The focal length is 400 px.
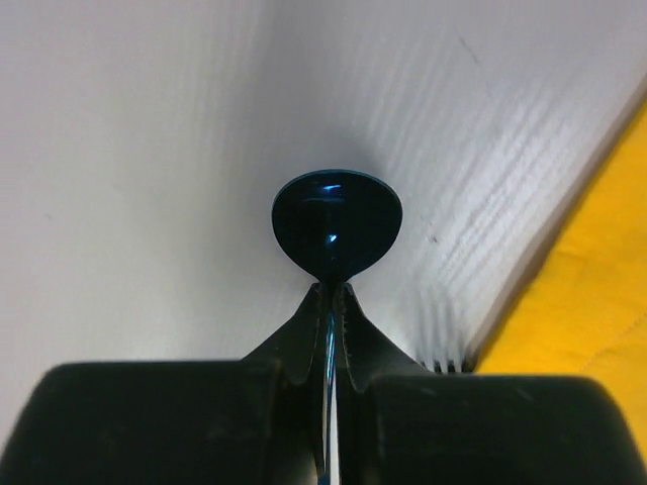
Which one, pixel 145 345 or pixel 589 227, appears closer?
pixel 589 227

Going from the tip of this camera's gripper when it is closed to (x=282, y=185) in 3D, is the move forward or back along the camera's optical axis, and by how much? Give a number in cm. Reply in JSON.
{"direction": "back", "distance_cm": 2.3}

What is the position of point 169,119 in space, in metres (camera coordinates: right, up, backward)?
(-0.048, 0.037, -0.118)

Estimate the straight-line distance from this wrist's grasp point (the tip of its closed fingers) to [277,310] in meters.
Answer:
0.022

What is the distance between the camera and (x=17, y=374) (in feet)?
0.611

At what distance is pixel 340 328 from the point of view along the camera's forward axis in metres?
0.099

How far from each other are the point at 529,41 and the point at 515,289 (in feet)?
0.262

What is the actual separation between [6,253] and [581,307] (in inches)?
8.44

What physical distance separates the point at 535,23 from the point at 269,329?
5.20 inches

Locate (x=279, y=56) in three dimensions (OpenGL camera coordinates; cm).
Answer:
(-1.3, 5.1, -10.7)

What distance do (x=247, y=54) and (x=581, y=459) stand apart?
0.112 metres

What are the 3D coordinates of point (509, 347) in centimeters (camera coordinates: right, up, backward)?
(6.9, -4.0, -15.1)

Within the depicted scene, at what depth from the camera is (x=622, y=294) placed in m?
0.135

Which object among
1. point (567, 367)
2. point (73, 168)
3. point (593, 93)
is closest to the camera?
point (593, 93)

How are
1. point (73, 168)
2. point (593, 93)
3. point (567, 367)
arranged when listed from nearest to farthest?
point (593, 93) → point (73, 168) → point (567, 367)

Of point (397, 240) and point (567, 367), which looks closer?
point (397, 240)

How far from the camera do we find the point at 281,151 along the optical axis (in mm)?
121

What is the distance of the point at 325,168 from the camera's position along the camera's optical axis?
12.2 cm

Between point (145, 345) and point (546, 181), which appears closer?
point (546, 181)

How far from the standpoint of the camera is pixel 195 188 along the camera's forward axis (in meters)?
0.129

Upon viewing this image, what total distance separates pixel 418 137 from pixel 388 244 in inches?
1.36

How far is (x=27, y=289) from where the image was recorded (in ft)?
0.519

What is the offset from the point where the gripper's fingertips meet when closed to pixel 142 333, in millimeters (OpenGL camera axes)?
(-80, -19, -16)

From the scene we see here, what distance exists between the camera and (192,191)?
13.0 centimetres

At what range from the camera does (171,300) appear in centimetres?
15.5

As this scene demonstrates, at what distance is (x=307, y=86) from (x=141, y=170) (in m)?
0.061

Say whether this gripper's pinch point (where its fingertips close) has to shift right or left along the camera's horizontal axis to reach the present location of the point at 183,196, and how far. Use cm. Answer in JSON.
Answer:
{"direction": "left", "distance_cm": 4.9}
